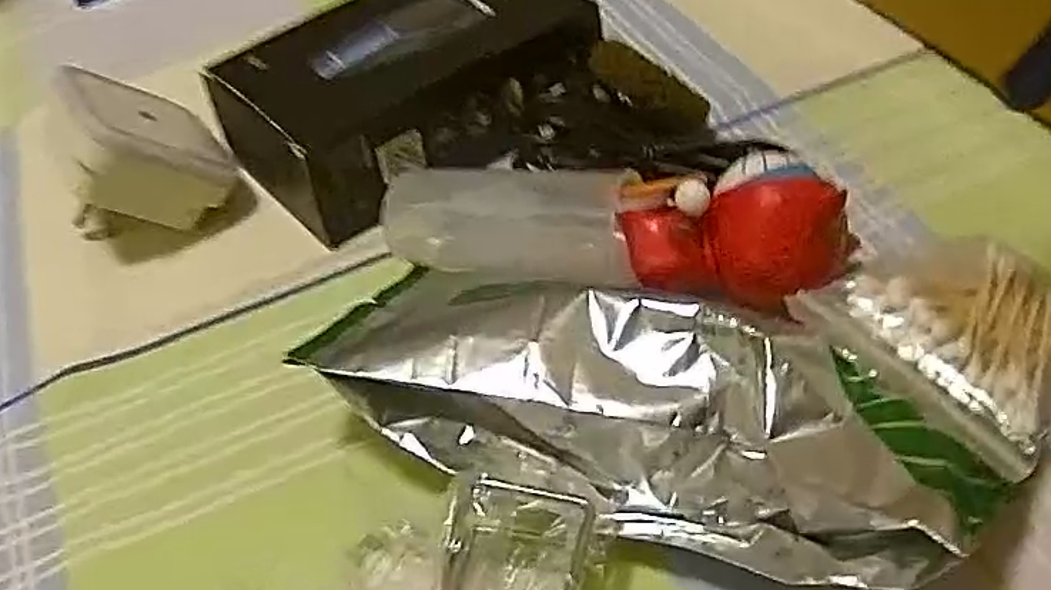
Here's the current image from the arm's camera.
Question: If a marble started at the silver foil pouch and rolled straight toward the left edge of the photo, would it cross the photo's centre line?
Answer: yes

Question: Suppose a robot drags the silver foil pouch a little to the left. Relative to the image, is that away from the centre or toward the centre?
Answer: toward the centre

